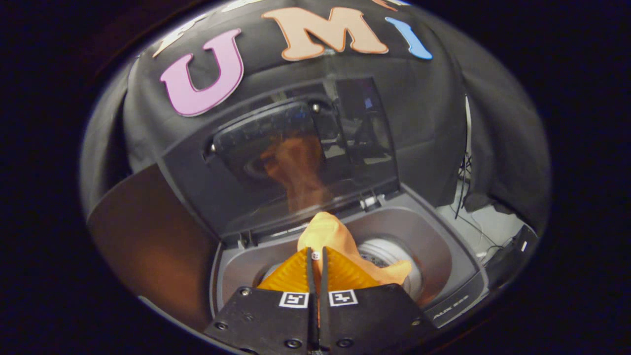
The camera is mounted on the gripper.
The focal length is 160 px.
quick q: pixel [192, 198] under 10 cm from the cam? No
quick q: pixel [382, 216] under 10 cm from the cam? No
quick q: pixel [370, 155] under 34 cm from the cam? Yes
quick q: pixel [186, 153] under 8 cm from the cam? No
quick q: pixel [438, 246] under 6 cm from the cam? No
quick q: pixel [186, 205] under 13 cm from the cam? No
